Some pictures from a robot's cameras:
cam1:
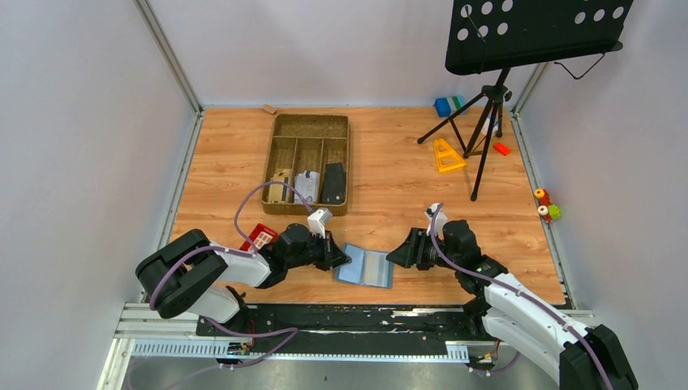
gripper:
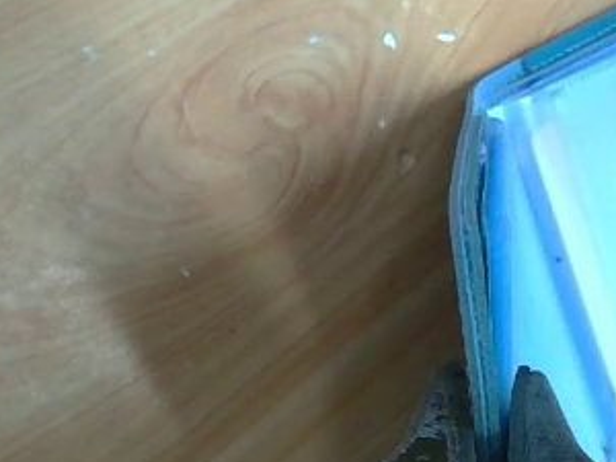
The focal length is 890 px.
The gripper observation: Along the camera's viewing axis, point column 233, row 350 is 15.1 cm out.
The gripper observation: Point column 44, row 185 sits 13.9 cm from the camera.
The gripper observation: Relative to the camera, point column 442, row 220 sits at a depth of 17.7 cm.
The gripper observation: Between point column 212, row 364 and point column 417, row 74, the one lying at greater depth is point column 417, row 74.
